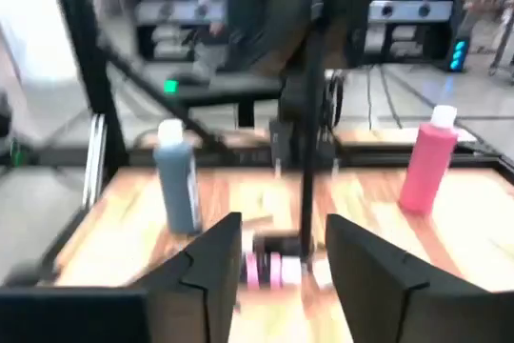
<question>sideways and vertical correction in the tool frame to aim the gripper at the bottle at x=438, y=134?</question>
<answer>right 240 mm; down 44 mm</answer>
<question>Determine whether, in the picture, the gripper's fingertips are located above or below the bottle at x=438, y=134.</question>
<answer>below</answer>
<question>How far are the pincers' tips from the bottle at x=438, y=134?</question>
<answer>400 mm</answer>
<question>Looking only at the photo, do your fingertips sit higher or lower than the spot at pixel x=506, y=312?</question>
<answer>higher</answer>
